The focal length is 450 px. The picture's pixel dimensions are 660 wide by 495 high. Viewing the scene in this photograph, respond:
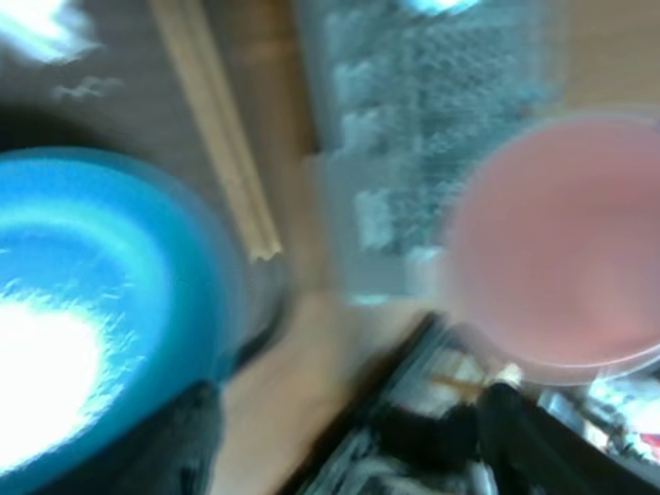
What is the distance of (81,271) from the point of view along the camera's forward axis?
10.88 inches

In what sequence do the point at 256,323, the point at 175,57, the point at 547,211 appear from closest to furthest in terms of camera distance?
the point at 547,211 → the point at 175,57 → the point at 256,323

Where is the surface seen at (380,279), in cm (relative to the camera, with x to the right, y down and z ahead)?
(5.0, 3.2, 44.5)

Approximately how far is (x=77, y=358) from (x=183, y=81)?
197mm

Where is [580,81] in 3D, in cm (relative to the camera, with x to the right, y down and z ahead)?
(41.3, -27.3, 71.4)

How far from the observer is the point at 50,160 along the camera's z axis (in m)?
0.217

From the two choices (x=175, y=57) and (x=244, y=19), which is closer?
(x=175, y=57)

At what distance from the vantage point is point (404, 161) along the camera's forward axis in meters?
0.375

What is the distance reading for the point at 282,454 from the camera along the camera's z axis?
44.1 cm

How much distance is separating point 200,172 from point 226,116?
0.166 feet

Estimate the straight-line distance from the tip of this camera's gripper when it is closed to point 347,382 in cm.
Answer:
43.9

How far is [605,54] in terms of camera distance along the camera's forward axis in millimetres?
677

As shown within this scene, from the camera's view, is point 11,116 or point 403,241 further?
point 403,241

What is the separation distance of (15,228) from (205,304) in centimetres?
11.6

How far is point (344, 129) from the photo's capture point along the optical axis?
0.396m

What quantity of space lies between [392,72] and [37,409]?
35.4 cm

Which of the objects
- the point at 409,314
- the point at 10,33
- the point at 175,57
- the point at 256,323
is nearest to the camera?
the point at 10,33

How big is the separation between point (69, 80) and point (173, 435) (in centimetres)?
26.2

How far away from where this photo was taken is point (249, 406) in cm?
40.2

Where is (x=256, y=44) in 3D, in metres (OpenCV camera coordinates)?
(-0.060, -0.167, 0.370)

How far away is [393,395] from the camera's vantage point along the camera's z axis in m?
0.547

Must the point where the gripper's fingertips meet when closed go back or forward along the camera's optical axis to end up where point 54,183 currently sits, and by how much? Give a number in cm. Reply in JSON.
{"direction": "forward", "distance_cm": 14.0}

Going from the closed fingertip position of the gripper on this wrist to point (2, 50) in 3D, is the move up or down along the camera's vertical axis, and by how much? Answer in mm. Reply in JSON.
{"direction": "up", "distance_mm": 137}

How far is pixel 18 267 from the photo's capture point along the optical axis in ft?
0.820

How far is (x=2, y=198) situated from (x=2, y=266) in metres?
0.041

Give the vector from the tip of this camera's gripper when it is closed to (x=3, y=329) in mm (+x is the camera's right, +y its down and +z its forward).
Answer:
(-179, 10, 152)

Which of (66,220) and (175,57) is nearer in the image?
(66,220)
